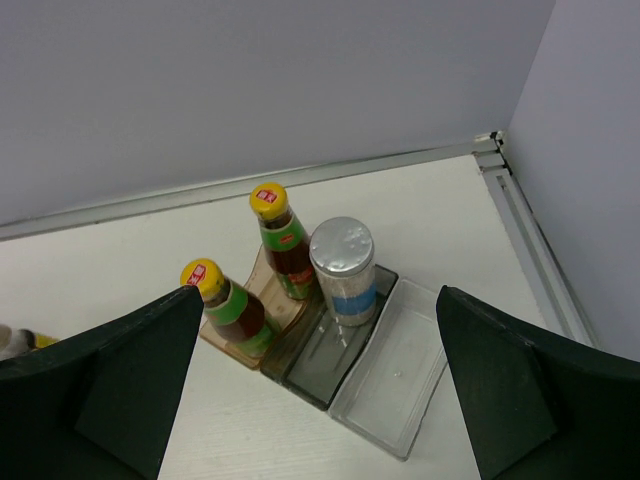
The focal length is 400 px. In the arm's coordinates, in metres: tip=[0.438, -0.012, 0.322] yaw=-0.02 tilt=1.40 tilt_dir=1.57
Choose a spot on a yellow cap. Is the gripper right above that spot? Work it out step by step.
Yellow cap: at (267, 200)
Where the gripper would land: (357, 410)
Gap right in the image ≈ -0.059 m
Gap up in the image ≈ 0.140 m
Image right, in the arm's axes = (cos(yaw), sin(yaw)) = (cos(-0.02), sin(-0.02)) = (1.000, -0.020)
Image up, in the arm's axes = (-sin(yaw), cos(yaw)) = (0.020, 1.000)
Move = gap right · image right + gap up · image up = -0.059 · (1.000, -0.020) + 0.140 · (0.020, 1.000) = (-0.056, 0.141) m
New position = tip + move = (0.438, -0.012) + (-0.056, 0.141) = (0.382, 0.129) m
Distance to move = √((-0.056)² + 0.141²) = 0.152 m
Lined up (within 0.02 m)? 0.152 ≥ 0.02, so no
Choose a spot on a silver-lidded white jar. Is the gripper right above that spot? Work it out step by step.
Silver-lidded white jar: at (341, 249)
Where the gripper would land: (357, 410)
Gap right in the image ≈ -0.001 m
Gap up in the image ≈ 0.111 m
Image right, in the arm's axes = (cos(yaw), sin(yaw)) = (cos(-0.02), sin(-0.02)) = (1.000, -0.020)
Image up, in the arm's axes = (-sin(yaw), cos(yaw)) = (0.020, 1.000)
Move = gap right · image right + gap up · image up = -0.001 · (1.000, -0.020) + 0.111 · (0.020, 1.000) = (0.001, 0.111) m
New position = tip + move = (0.438, -0.012) + (0.001, 0.111) = (0.439, 0.099) m
Distance to move = √(0.001² + 0.111²) = 0.111 m
Lined up (within 0.02 m)? 0.111 ≥ 0.02, so no
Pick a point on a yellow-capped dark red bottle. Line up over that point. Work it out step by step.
Yellow-capped dark red bottle: at (285, 239)
Where the gripper would land: (357, 410)
Gap right in the image ≈ -0.053 m
Gap up in the image ≈ 0.129 m
Image right, in the arm's axes = (cos(yaw), sin(yaw)) = (cos(-0.02), sin(-0.02)) = (1.000, -0.020)
Image up, in the arm's axes = (-sin(yaw), cos(yaw)) = (0.020, 1.000)
Move = gap right · image right + gap up · image up = -0.053 · (1.000, -0.020) + 0.129 · (0.020, 1.000) = (-0.050, 0.130) m
New position = tip + move = (0.438, -0.012) + (-0.050, 0.130) = (0.388, 0.118) m
Distance to move = √((-0.050)² + 0.130²) = 0.139 m
Already lined up (within 0.02 m)? 0.139 ≥ 0.02, so no
